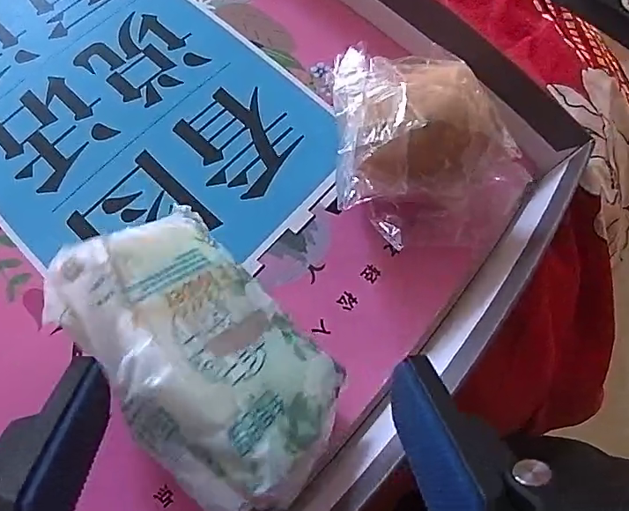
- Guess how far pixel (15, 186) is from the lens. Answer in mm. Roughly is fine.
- 161 millimetres.
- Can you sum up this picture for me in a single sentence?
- A gripper's two jaws reach toward a crinkly white and green package lying in a shallow box with a pink and blue printed surface, with a brown item in clear plastic wrap nearby.
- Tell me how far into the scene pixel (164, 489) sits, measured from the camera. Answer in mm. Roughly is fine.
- 143 millimetres.
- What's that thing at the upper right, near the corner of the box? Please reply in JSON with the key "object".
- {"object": "a brown, rounded item in clear plastic wrap"}
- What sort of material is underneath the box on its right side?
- Red patterned fabric
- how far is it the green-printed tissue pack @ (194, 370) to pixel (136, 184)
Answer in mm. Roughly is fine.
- 77 millimetres.
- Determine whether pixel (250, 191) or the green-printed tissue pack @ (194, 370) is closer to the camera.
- The green-printed tissue pack @ (194, 370).
